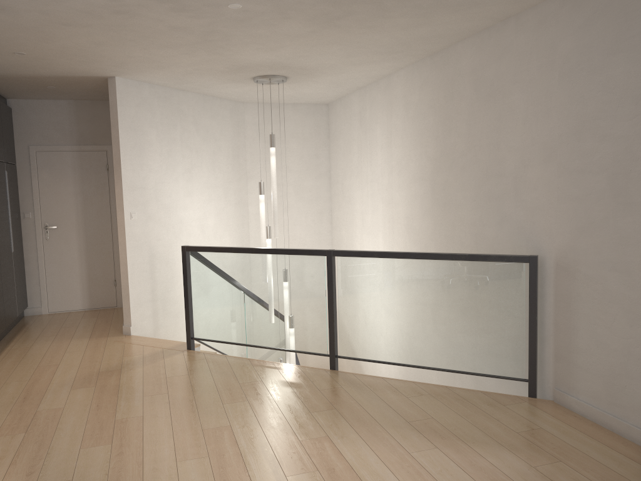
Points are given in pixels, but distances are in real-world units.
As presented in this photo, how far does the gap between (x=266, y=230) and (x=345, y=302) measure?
202cm

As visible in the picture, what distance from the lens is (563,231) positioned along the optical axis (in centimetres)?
365

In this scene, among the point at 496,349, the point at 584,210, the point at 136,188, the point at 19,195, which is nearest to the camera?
the point at 584,210

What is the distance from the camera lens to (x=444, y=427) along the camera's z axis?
346 centimetres

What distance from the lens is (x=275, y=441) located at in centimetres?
334

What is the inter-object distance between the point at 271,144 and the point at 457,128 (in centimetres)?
205

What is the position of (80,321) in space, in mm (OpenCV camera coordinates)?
(-2871, 969, 6638)

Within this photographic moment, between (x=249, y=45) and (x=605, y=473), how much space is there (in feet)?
12.8

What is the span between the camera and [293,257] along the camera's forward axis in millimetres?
4703

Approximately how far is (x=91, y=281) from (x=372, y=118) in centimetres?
417

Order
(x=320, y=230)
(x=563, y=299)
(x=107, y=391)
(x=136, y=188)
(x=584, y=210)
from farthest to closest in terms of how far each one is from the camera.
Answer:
(x=320, y=230) > (x=136, y=188) > (x=107, y=391) > (x=563, y=299) > (x=584, y=210)

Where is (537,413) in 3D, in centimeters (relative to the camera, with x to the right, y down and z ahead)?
(142, 113, 363)

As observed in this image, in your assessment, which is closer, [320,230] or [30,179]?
[30,179]

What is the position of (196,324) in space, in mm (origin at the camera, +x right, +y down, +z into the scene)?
(-1174, 793, 5270)

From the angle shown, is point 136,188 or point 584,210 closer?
point 584,210

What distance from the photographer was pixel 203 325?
5.23 metres

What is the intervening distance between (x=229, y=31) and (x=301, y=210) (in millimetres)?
4054

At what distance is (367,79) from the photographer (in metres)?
6.26

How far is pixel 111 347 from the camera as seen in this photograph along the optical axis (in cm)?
549

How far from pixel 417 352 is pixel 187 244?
3.46m

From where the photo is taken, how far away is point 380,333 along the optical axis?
4.40 meters

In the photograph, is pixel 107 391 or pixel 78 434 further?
pixel 107 391

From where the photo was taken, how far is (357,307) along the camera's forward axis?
14.7 feet
